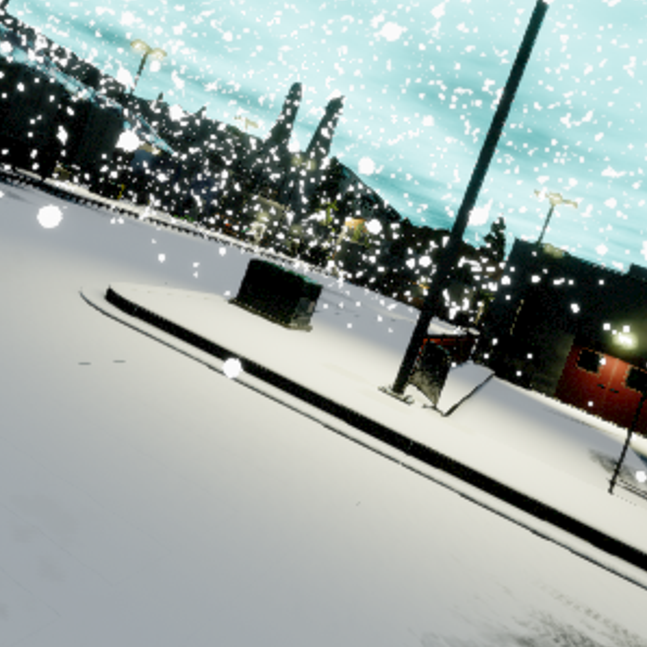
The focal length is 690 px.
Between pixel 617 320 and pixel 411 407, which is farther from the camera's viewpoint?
pixel 617 320

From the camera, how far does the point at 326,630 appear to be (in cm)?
432

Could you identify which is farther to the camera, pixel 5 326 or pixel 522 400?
pixel 522 400

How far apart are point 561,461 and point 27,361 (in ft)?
32.7

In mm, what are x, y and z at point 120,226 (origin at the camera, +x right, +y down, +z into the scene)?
(-8340, -3959, 27287)

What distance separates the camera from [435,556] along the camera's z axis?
6290mm

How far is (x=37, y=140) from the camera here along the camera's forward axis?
26.0m

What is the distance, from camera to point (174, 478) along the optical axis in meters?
5.40

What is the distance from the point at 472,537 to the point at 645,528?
3.62m

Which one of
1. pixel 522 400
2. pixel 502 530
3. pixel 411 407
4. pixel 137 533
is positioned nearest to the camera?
pixel 137 533

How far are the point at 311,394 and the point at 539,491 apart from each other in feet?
9.32

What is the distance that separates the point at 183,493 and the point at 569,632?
3089 millimetres

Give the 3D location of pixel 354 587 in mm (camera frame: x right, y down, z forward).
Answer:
(152, 1655, 5042)

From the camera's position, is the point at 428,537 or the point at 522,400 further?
the point at 522,400

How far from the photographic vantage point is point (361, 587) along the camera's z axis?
509cm

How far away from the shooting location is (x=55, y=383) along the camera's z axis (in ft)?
20.4

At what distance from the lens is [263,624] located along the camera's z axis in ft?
13.4

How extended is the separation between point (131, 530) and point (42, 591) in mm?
947

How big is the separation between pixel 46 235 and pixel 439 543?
12.3 meters

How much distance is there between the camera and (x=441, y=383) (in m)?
11.8

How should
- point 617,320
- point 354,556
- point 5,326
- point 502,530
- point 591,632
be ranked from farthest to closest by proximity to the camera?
point 617,320, point 502,530, point 5,326, point 591,632, point 354,556

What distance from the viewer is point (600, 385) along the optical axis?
1061 inches

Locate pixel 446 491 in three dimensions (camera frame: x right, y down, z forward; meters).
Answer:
(1.28, 1.76, 8.51)
